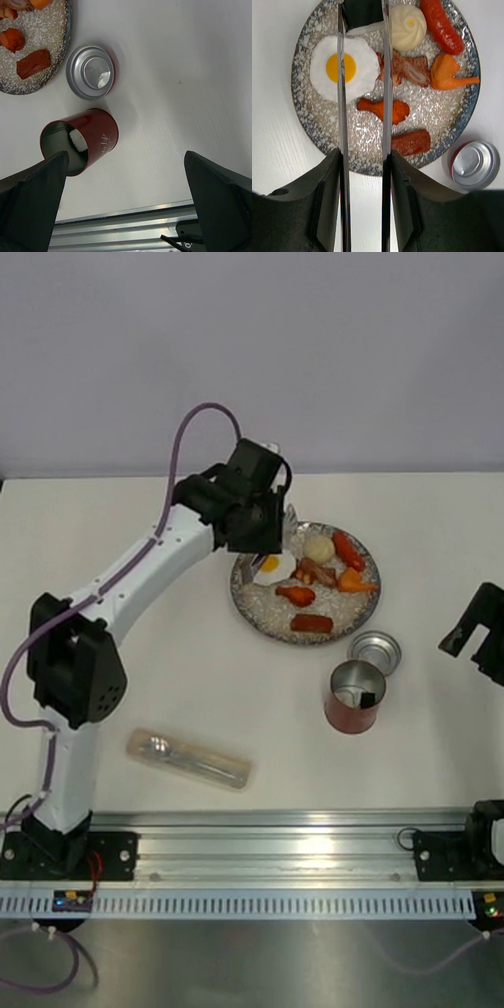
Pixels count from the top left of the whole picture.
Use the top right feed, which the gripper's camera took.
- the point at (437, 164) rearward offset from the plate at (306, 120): 74 millimeters
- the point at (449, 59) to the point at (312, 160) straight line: 247 millimeters
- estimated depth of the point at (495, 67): 338 millimeters
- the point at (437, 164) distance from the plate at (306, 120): 223 millimeters
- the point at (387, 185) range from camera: 128 millimeters
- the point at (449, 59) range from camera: 292 millimeters
